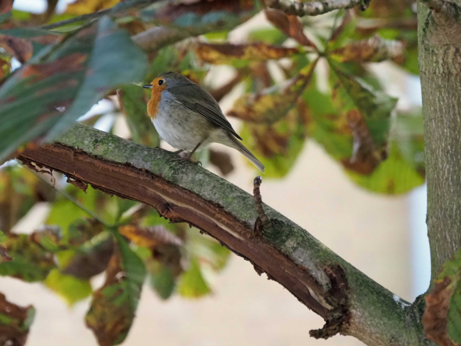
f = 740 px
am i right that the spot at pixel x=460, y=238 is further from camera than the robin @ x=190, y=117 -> no
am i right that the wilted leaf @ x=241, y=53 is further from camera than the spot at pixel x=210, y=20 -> yes
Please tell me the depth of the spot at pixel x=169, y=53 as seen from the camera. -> 74.9 centimetres
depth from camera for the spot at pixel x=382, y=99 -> 75.6 centimetres
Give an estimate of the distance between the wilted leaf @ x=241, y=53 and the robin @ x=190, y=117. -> 8.8 centimetres
